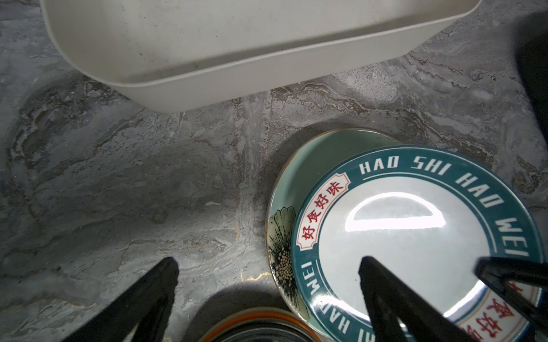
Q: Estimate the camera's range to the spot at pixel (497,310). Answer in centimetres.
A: 15 cm
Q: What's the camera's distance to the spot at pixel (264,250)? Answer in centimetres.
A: 20 cm
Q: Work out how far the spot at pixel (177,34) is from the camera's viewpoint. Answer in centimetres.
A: 21 cm
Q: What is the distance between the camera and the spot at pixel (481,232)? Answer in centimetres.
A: 16 cm
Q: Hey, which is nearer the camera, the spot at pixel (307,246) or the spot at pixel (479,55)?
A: The spot at pixel (307,246)
